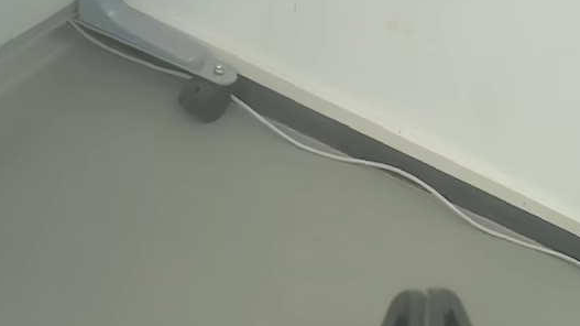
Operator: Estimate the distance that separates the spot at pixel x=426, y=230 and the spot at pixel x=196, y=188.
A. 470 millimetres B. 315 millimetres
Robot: B.
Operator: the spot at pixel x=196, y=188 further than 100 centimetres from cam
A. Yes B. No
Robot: B.
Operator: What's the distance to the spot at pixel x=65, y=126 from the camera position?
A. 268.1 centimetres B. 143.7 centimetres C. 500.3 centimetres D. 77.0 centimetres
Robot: D.
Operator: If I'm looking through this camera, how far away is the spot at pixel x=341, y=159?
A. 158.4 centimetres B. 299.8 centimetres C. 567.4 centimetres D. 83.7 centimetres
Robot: D.
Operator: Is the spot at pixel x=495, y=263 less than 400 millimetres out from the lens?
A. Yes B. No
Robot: B.
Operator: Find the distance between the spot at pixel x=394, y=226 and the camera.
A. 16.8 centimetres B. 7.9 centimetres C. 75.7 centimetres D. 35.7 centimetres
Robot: C.
